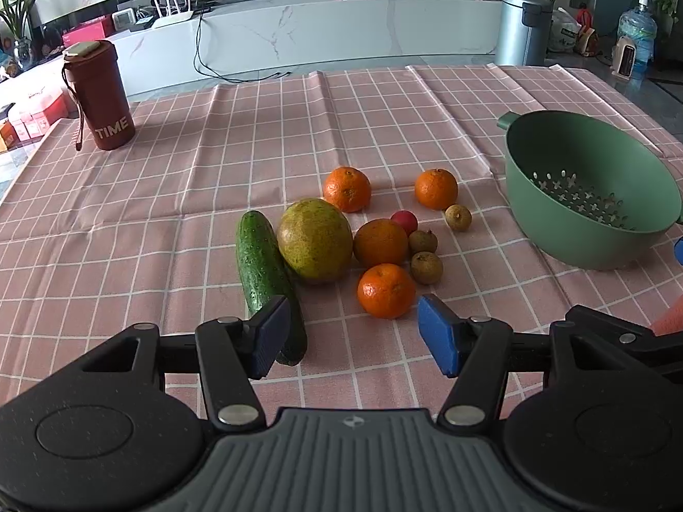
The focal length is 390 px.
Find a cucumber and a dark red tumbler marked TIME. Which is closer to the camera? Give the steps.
Cucumber: pixel (268, 269), depth ≈ 29.0 cm
Dark red tumbler marked TIME: pixel (98, 95), depth ≈ 44.2 cm
Depths: 29.0 < 44.2
Closer: cucumber
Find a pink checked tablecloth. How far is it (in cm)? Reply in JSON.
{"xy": [144, 196], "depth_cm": 41.1}
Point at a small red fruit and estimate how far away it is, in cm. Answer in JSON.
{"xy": [405, 222], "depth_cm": 34.6}
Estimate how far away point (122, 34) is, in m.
1.497
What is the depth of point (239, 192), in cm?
41.1
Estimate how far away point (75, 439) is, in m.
0.043
